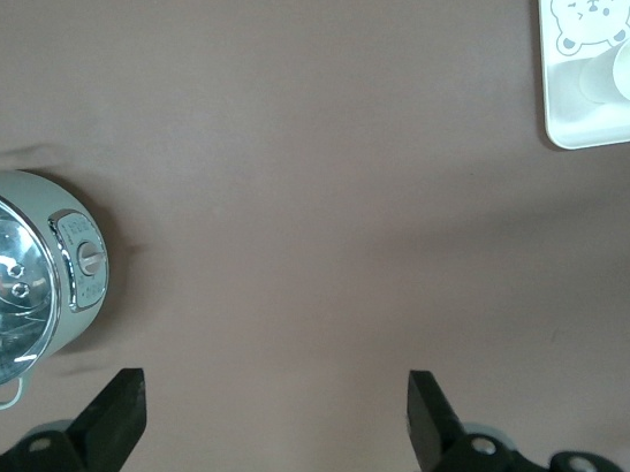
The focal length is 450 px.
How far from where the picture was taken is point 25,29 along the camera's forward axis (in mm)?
555

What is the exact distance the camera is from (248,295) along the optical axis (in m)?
0.618

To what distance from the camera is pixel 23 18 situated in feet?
1.812

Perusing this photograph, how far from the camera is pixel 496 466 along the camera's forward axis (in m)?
0.101

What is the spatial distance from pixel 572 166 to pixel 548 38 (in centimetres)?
16.5

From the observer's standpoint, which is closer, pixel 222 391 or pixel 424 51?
pixel 424 51

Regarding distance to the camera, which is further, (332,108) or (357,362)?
(357,362)

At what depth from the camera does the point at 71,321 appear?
1.716 feet

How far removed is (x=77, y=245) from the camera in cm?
51.0

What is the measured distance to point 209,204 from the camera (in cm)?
59.6

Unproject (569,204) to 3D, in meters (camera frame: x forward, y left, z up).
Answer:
(0.596, -0.337, 0.042)

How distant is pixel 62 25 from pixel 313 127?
1.140ft

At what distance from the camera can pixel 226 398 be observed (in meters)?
0.646

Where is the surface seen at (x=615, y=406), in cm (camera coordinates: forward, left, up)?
(64.7, -42.8, -24.3)

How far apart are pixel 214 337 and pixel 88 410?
52.0 centimetres

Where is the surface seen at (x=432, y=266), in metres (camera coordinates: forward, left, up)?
(0.611, -0.159, -0.041)

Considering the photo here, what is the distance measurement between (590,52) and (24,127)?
2.419 ft

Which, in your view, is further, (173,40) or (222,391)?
(222,391)

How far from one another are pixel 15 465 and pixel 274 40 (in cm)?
54.8

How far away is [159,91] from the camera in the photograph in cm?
56.9

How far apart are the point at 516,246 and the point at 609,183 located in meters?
0.145
